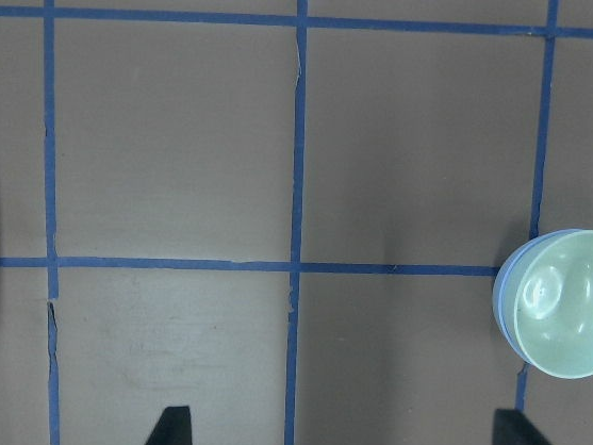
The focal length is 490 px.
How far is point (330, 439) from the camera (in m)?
0.515
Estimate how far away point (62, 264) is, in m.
0.490
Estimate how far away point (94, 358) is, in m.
0.501
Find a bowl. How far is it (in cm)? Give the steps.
Location: (559, 286)
Opposite edges: (558, 231), (558, 377)
Size in the image = 377 - 231 = 146 px
True size ≈ 13.2 cm
Depth = focal length × true size / size in the image = 490 × 13.2 / 146 = 44.3 cm
